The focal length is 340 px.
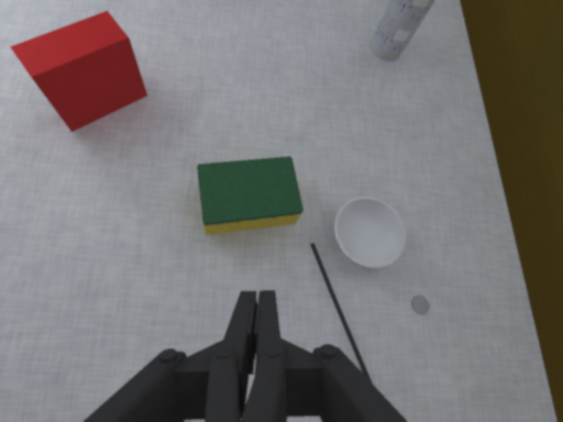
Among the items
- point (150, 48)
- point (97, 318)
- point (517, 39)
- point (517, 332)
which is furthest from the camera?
point (517, 39)

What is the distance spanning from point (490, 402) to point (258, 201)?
1.032 ft

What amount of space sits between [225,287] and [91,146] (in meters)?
0.218

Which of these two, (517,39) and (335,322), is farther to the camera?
(517,39)

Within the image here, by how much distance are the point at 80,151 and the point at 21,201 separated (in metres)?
0.077

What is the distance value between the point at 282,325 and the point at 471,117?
0.390 metres

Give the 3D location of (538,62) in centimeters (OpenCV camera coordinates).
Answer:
(46.5, -27.0, 62.1)

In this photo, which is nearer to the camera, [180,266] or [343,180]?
[180,266]

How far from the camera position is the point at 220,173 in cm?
35.1

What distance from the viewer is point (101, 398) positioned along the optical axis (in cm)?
30.3

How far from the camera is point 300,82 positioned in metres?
0.460

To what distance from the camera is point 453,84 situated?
502 millimetres

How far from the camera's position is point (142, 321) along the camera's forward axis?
12.95 inches

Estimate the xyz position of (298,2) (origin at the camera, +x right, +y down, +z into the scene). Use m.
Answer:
(0.025, -0.311, 0.512)

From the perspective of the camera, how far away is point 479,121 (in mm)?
484

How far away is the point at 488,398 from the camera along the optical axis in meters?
0.353

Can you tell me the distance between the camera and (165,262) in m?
0.352
